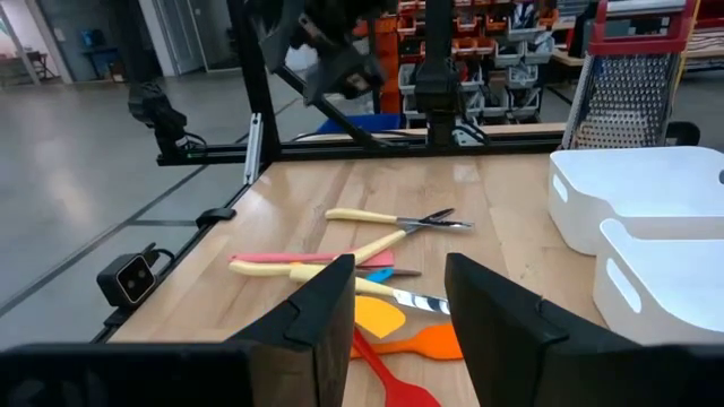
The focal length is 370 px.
How much deeper does pixel (390, 252) sit in the image than pixel (675, 287)?
1) 0.28 meters
2) 0.18 meters
3) 0.08 meters
4) 0.12 meters

4

please estimate depth for pixel (63, 241)
1) 2.60 meters
2) 4.22 meters

1

Work out how far pixel (63, 241) is from pixel (67, 71).
1) 4.83 meters
2) 3.39 meters

1

Do you think pixel (67, 71) or pixel (549, 62) is closer to the camera?
1) pixel (549, 62)
2) pixel (67, 71)

1

